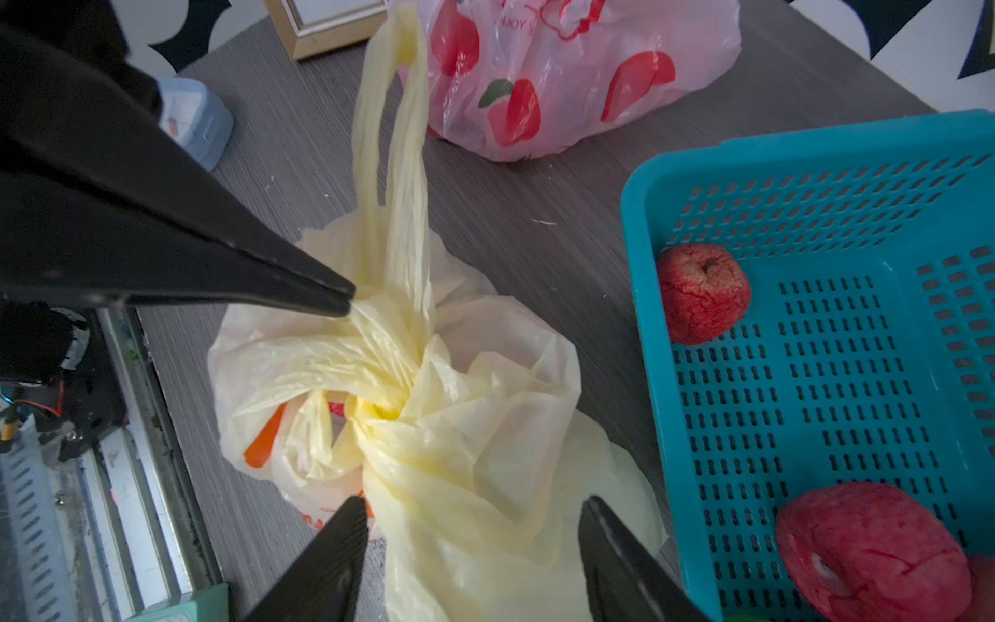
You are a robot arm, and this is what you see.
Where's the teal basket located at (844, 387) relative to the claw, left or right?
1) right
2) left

1

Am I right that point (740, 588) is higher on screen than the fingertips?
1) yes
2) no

2

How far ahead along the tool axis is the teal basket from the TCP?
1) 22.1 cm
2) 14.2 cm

2

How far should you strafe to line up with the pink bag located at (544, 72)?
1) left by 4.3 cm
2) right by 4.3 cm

2

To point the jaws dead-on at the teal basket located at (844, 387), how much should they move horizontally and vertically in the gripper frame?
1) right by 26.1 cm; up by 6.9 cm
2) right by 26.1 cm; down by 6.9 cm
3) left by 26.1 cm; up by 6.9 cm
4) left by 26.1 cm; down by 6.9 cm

2

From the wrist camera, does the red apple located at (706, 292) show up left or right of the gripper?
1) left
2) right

2

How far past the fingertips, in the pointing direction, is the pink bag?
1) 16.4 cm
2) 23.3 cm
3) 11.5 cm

2

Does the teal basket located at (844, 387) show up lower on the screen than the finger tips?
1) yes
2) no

2

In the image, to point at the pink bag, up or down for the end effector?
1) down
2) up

2

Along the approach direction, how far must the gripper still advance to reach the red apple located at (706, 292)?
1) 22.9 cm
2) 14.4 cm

2

